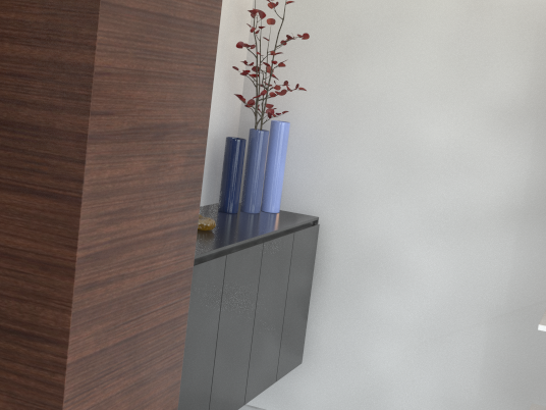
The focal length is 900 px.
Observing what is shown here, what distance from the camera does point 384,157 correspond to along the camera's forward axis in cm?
337

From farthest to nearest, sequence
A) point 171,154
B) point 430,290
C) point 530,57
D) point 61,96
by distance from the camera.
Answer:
point 430,290, point 530,57, point 171,154, point 61,96

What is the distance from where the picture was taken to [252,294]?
293cm

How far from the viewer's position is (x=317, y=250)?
11.5 ft

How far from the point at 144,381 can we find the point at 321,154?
1.46m

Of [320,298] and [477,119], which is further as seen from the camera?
[320,298]

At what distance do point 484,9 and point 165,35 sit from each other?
1.53 m

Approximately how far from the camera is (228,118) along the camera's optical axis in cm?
349

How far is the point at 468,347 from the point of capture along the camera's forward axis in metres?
3.32

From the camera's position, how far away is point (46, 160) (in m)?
1.88

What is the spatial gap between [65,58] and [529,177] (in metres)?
1.90

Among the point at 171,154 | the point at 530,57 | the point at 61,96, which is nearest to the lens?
the point at 61,96

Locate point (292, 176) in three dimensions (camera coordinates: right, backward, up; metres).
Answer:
(0.08, -3.52, 0.11)

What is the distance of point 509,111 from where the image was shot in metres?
3.18

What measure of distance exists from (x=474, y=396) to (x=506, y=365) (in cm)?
17

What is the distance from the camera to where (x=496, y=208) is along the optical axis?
3231mm

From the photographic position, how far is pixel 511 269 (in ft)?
10.6

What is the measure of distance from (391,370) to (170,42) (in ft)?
5.97

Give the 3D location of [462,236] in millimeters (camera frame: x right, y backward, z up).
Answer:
(695, -3284, -113)

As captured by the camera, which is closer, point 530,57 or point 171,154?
point 171,154

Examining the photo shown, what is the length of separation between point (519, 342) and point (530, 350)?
0.05 metres

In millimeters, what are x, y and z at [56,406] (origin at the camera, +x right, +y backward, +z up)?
(-460, -1927, -428)

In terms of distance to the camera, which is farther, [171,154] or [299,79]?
[299,79]
